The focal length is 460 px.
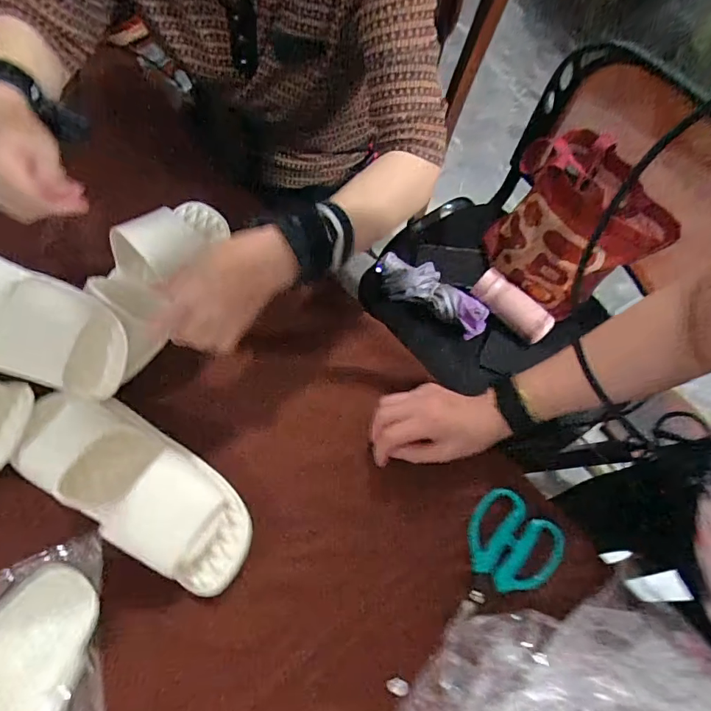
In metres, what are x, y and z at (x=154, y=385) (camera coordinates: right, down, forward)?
(-0.219, 0.032, 0.497)

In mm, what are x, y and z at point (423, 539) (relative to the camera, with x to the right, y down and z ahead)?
(69, 188, 466)

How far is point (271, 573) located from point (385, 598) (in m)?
0.115

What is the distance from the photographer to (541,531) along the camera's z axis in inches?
18.04

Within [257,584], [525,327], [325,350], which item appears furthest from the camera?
[525,327]

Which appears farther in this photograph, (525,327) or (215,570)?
(525,327)

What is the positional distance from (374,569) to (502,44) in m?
1.828

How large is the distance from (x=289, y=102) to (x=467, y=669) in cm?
68.2

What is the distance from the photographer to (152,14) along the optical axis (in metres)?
0.561

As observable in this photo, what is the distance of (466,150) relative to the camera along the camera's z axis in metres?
1.519

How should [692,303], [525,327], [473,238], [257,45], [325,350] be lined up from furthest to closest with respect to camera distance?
[473,238] > [525,327] > [257,45] > [325,350] > [692,303]

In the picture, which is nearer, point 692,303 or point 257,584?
point 692,303

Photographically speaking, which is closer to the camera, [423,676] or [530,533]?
[423,676]

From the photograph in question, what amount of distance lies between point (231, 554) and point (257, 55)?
58.8cm

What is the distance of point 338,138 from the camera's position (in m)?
0.735

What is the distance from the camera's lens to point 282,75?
0.571 metres

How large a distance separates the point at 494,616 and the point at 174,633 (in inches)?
11.82

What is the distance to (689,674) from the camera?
39.7cm

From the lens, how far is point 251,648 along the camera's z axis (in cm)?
43.3

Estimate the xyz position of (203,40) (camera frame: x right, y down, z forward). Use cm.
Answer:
(-19.3, -40.1, 58.1)

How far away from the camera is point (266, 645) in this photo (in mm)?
434

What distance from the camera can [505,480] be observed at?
510mm

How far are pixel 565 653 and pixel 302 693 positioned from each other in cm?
23.8
